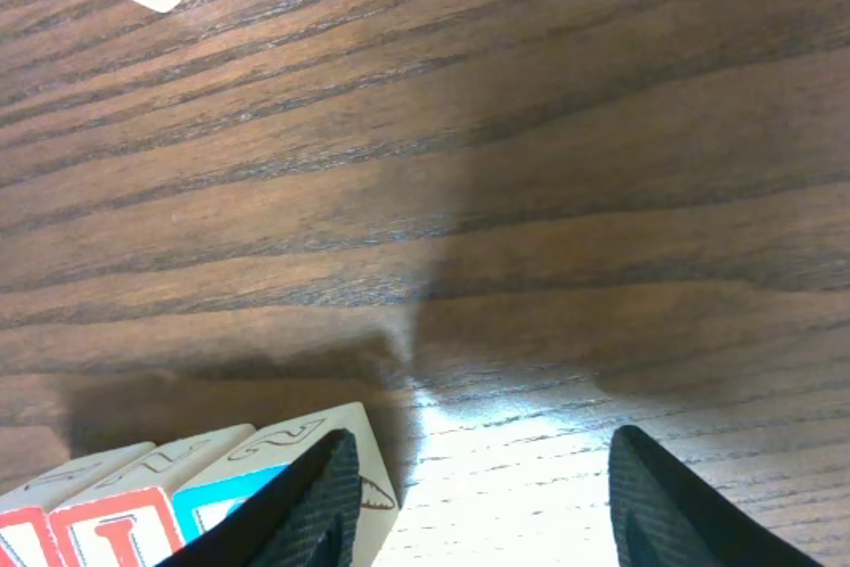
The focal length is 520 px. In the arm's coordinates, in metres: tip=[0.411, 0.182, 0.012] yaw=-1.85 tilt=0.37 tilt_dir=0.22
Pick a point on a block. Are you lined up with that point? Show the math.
Block: pixel (13, 537)
Spot straight below the gripper: (495, 422)
Gap right in the image ~ -0.096 m
Gap up in the image ~ -0.020 m
Image right, in the arm's axes = (cos(yaw), sin(yaw)) = (cos(-1.85), sin(-1.85)) = (-0.276, -0.961)
Image up, in the arm's axes = (-sin(yaw), cos(yaw)) = (0.961, -0.276)
Move = gap right * image right + gap up * image up = -0.096 * (-0.276, -0.961) + (-0.020) * (0.961, -0.276) = (0.007, 0.098) m
Target = tip + move = (0.411, 0.182) + (0.007, 0.098) = (0.418, 0.280) m
Length of the move = sqrt(0.007**2 + 0.098**2) = 0.098 m
Lined up (within 0.02 m)? 0.098 >= 0.02, so no
